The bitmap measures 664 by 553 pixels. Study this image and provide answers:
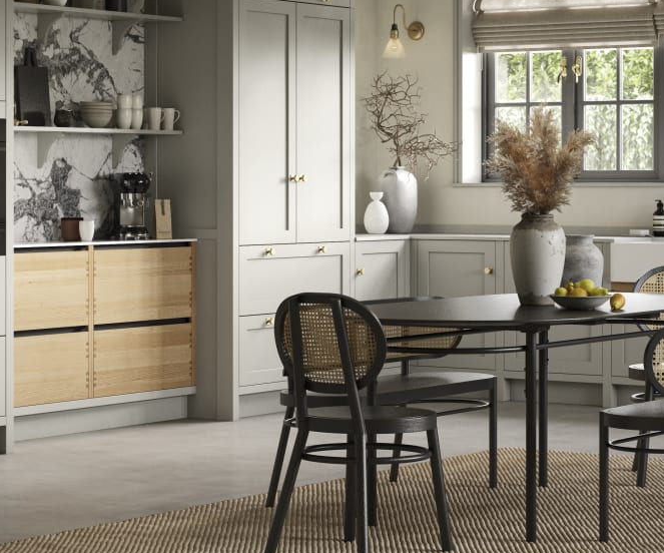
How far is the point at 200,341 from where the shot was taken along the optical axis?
865cm

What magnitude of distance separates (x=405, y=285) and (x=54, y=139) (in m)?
2.20

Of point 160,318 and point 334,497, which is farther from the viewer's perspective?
point 160,318

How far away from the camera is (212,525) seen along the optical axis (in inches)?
228

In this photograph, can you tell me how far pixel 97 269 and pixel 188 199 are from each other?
77 cm

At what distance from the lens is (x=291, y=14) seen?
29.1 ft

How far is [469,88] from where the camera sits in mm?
9979

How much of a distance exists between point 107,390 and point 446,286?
213 centimetres

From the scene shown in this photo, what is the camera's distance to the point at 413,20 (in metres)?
10.0

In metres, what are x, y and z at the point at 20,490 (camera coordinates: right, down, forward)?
(-1.15, 0.79, 6.60)

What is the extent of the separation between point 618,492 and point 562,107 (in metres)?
3.77

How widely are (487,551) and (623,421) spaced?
0.58 metres

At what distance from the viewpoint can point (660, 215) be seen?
30.2ft

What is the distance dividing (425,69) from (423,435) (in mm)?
2417

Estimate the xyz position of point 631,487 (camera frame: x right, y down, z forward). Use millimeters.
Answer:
(1095, 769, 6555)

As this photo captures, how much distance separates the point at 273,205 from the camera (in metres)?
8.76

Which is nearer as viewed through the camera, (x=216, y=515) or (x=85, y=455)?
(x=216, y=515)

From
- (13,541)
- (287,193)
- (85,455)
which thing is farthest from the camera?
(287,193)

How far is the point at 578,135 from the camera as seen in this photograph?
6.20 meters

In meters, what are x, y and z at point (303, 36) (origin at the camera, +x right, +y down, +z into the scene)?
(-0.14, -1.21, 8.94)

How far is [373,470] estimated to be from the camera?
17.9ft

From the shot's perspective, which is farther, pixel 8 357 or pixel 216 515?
pixel 8 357

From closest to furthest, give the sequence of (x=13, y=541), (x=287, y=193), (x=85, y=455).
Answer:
1. (x=13, y=541)
2. (x=85, y=455)
3. (x=287, y=193)
